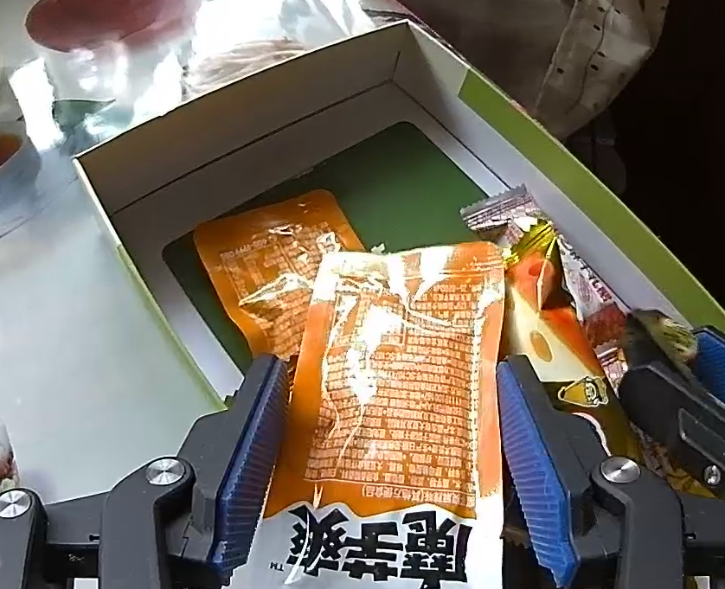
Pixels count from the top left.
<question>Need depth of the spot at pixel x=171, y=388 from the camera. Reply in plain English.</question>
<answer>0.158 meters or so.</answer>
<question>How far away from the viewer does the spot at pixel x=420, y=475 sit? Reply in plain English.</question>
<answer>The camera is 0.115 meters from the spot at pixel x=420, y=475.</answer>
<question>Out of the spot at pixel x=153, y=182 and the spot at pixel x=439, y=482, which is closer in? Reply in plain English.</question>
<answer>The spot at pixel x=439, y=482 is closest.</answer>
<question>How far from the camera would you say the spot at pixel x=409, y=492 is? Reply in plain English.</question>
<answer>I'd say 0.113 meters.</answer>
